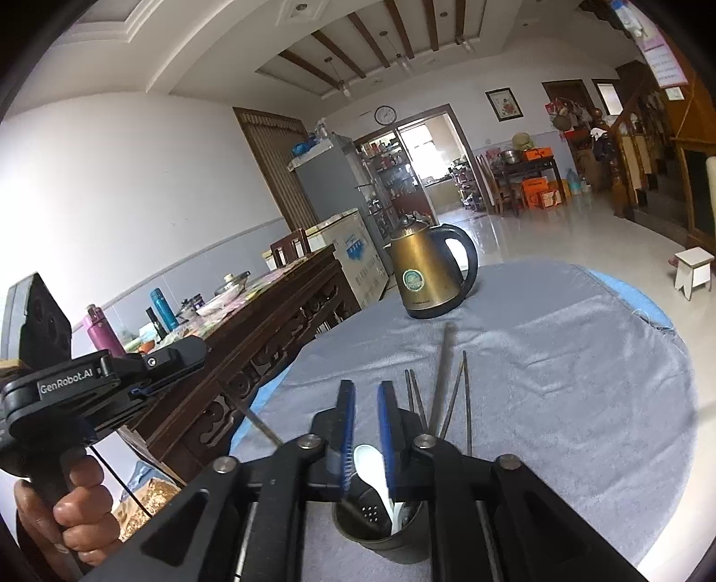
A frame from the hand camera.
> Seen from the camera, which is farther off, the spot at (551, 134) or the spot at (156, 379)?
The spot at (551, 134)
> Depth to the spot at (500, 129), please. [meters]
~3.2 m
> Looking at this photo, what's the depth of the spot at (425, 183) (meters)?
~4.3 m
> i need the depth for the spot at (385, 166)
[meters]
~4.2 m
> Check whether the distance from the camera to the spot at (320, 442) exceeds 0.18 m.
No
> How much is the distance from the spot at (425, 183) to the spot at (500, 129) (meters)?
~1.7 m
